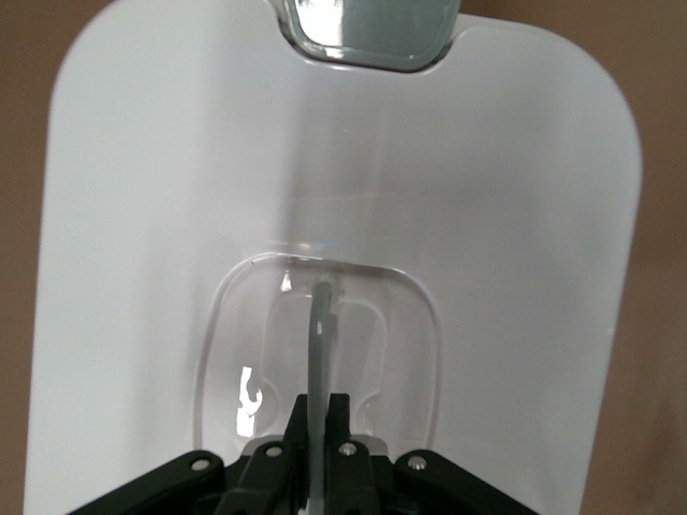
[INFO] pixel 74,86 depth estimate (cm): 19.6
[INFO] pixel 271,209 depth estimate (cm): 22.8
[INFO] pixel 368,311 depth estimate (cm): 23.8
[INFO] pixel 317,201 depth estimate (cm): 22.9
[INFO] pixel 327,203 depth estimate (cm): 23.0
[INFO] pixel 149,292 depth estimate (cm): 22.4
